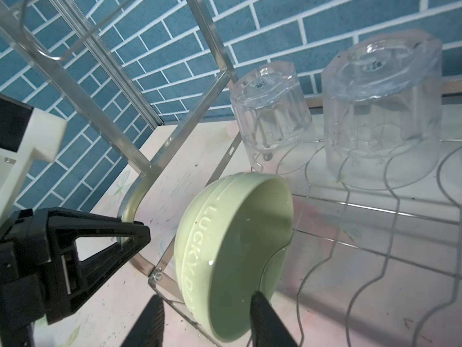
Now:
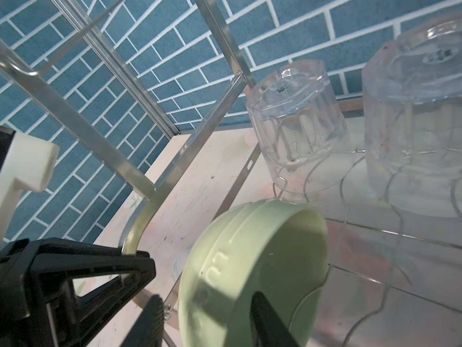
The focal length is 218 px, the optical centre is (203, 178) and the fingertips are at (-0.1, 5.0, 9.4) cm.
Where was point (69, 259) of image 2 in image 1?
[78, 221]
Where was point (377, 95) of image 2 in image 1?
[331, 93]
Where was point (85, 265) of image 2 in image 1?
[93, 226]
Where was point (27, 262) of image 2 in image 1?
[44, 220]
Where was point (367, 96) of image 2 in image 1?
[325, 94]
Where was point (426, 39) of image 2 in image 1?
[367, 52]
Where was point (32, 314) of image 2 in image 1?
[52, 260]
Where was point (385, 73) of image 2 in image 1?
[337, 76]
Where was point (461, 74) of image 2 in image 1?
[385, 79]
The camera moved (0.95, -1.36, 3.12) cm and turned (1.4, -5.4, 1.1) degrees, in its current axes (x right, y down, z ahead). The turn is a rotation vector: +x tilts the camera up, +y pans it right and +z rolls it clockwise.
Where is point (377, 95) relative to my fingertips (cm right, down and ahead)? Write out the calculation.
Same point in image 1: (331, 93)
Lens distortion: small
With the camera's turn undone = (331, 93) rotated by (-1.4, 5.4, -1.1) degrees = (357, 91)
Parallax in x = 357 - 377 = -20 px
Pixels from centre = 357 - 203 = 154 px
Depth = (focal length * move right - pixels from centre * move ahead) / parallax = (218 * 0.95 - 154 * 3.12) / (-20) = (207.1 - 480.48) / (-20) = -273.38 / (-20) = 13.7 cm
Right of the camera: about 11.0 cm
Down from the camera: about -4.9 cm
From the fingertips = (right, down, depth) - fingertips = (11.0, -4.9, 13.7) - (-0.1, 5.0, 9.4) = (11.1, -9.9, 4.3) cm
If I closed now, would that point be between the fingertips? no
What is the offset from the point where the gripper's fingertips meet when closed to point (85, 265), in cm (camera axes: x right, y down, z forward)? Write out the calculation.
Same point in image 1: (93, 226)
Lens distortion: small
With the camera's turn undone = (93, 226) rotated by (-1.4, 5.4, -1.1) degrees = (118, 231)
Parallax in y = 231 - 265 = -34 px
Pixels from centre = 231 - 178 = 53 px
Depth = (focal length * move down - pixels from centre * move ahead) / parallax = (218 * (-1.36) - 53 * 3.12) / (-34) = (-296.48 - 165.36) / (-34) = -461.84 / (-34) = 13.6 cm
Right of the camera: about -7.4 cm
Down from the camera: about 5.0 cm
From the fingertips = (right, down, depth) - fingertips = (-7.4, 5.0, 13.6) - (-0.1, 5.0, 9.4) = (-7.3, 0.0, 4.2) cm
If I closed now, would that point be between the fingertips? no
